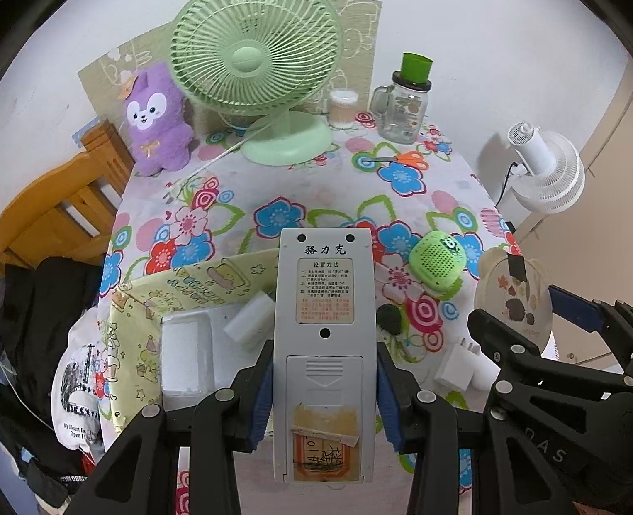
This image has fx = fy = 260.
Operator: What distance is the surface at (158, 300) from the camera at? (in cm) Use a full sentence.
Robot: Along the camera's viewing axis, the surface at (158, 300) is 23.9 cm out.
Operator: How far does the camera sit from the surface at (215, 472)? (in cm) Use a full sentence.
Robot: The surface at (215, 472) appears at a camera distance of 4.1 cm.
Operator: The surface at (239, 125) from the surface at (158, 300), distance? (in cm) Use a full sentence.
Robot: Going straight from the surface at (239, 125) to the surface at (158, 300) covers 41.7 cm.
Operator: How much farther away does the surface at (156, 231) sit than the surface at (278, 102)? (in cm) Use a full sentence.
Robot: Along the depth axis, the surface at (156, 231) lies beyond the surface at (278, 102) by 5.9 cm.
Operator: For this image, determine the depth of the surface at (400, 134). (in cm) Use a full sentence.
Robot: In camera coordinates, the surface at (400, 134) has a depth of 43.7 cm.
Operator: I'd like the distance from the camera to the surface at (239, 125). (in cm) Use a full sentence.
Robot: Along the camera's viewing axis, the surface at (239, 125) is 48.6 cm out.
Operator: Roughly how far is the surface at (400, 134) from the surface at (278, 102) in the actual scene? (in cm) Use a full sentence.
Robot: Going straight from the surface at (400, 134) to the surface at (278, 102) covers 25.4 cm.
